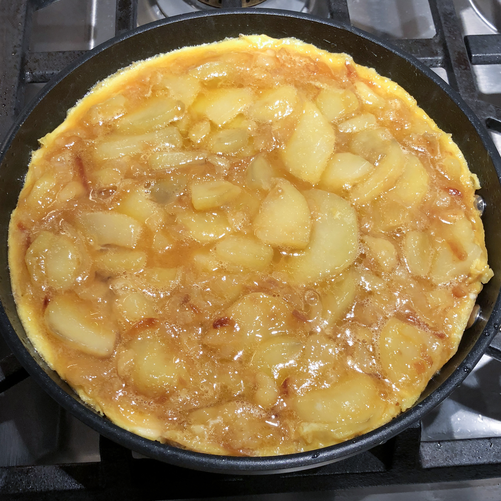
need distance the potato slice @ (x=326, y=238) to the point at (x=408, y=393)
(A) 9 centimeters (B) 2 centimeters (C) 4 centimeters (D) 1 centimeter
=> A
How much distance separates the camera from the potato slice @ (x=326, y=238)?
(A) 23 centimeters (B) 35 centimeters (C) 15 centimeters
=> B
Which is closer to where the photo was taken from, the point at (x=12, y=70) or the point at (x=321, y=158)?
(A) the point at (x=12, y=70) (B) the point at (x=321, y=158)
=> B
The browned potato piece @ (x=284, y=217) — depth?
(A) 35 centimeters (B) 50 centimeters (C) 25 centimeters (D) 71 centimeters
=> A
